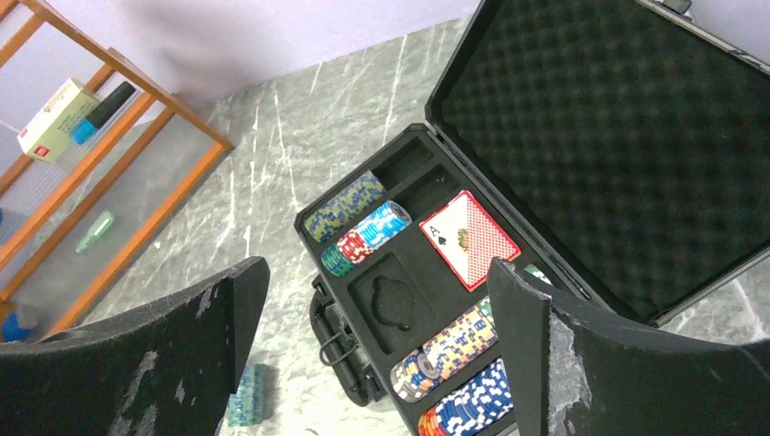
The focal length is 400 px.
Input: How far must the fingertips go to be at the card deck at 468,240?
Output: 27.5 cm
